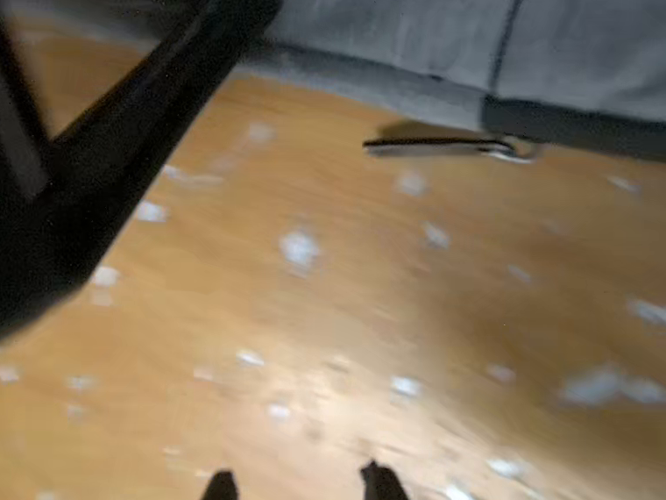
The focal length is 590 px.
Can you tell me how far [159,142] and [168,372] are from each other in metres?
0.087

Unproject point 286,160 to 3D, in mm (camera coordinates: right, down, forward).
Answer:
(-13, -22, 150)

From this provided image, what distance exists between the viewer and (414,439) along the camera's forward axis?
0.148 metres

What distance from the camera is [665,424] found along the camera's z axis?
131 millimetres

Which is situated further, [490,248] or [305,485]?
[305,485]

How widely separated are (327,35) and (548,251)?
0.217 ft

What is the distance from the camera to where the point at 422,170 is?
138mm

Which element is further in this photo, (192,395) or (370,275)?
(192,395)

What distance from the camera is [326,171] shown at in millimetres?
146

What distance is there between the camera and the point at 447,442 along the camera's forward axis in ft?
0.479

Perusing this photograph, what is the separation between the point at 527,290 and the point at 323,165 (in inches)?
2.09

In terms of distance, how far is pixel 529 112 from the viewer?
124mm

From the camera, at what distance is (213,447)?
0.169 metres

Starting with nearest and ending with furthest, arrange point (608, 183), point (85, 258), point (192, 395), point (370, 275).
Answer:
point (85, 258)
point (608, 183)
point (370, 275)
point (192, 395)

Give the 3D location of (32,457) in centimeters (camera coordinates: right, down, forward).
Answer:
(-10.0, 6.3, 19.5)

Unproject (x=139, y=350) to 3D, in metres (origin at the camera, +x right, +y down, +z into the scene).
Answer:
(-0.058, 0.027, 0.174)

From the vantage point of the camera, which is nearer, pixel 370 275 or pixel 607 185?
pixel 607 185

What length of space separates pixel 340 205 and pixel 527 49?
2.11 inches

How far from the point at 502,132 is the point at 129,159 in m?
0.077

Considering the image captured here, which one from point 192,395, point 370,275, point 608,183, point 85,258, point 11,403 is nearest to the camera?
point 85,258

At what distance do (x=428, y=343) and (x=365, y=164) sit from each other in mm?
42

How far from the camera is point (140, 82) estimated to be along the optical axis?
10.4 cm

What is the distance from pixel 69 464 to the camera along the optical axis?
0.190m
